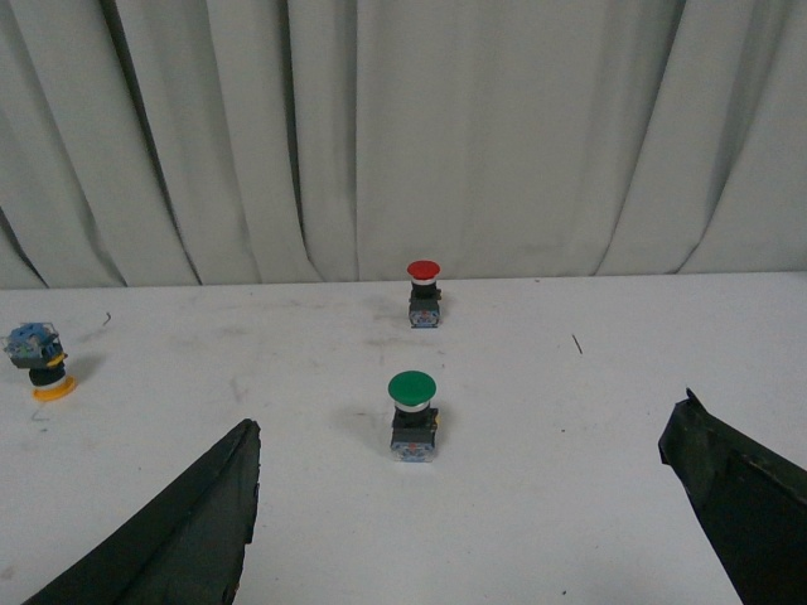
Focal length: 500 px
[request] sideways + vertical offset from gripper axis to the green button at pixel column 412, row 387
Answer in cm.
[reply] To line the gripper up with the green button at pixel column 412, row 387 in its own frame, it should move 0.2 cm to the left and 18.1 cm down.
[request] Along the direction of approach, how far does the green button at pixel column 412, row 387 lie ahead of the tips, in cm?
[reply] The along-axis distance from the fingertips to the green button at pixel column 412, row 387 works out to 23.5 cm.
